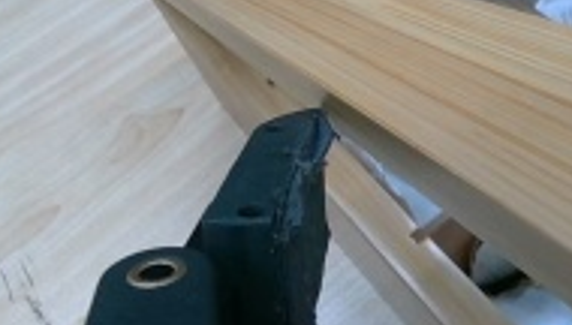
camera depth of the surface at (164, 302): 73mm
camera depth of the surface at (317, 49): 130mm
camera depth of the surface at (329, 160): 177mm
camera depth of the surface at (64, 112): 335mm
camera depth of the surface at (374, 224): 162mm
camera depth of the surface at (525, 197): 75mm
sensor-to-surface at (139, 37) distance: 348mm
